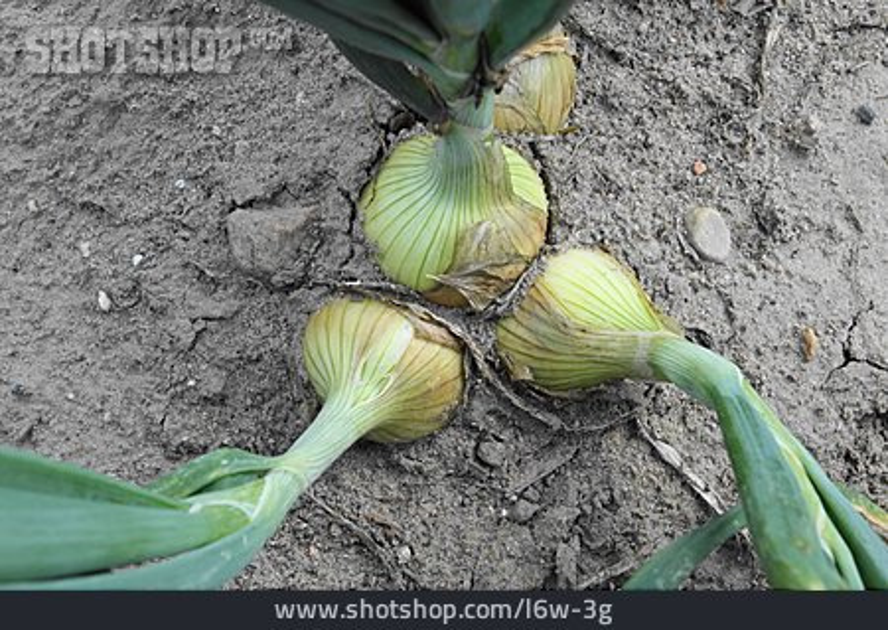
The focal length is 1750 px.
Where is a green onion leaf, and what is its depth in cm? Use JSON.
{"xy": [685, 553], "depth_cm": 65.9}
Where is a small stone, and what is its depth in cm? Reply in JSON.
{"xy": [267, 237], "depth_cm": 81.5}
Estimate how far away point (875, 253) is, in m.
0.865
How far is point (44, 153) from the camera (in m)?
0.856
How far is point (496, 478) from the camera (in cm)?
79.1
